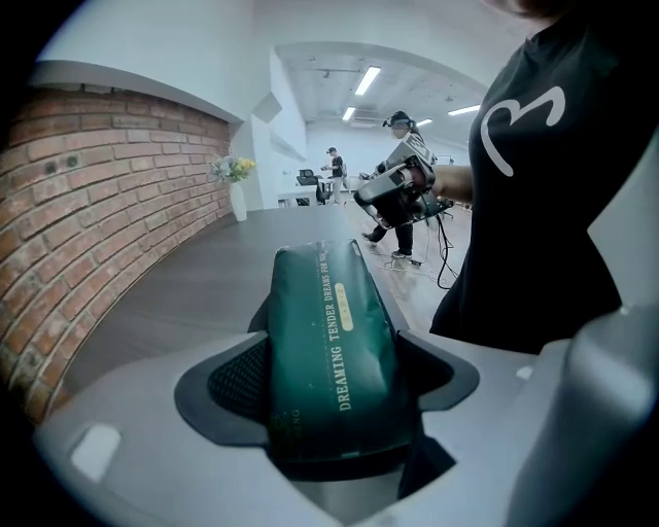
1. Point to a packet, then give the depth in inches.
(335,351), 3.0 inches
